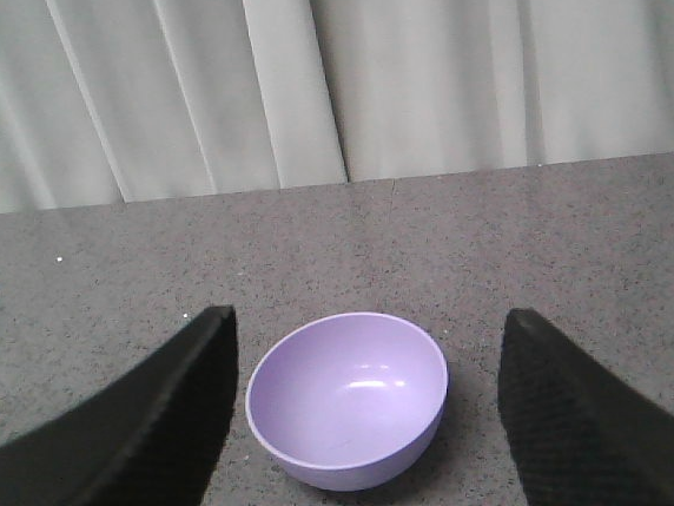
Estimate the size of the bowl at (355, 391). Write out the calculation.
Actual span ≈ 13.1 cm
Edge pixels: (281, 466), (419, 328)
Span in the image = √((419 − 281)² + (466 − 328)²) = 195 px
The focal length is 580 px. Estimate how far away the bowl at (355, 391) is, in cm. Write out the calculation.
Depth = focal length × actual span ÷ span in the image = 580 × 13.1 ÷ 195 = 39.0 cm
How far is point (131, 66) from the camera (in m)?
0.75
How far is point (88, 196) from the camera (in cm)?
84.6
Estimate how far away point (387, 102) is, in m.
0.75
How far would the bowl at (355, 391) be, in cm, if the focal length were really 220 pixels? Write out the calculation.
Depth = focal length × actual span ÷ span in the image = 220 × 13.1 ÷ 195 = 14.8 cm
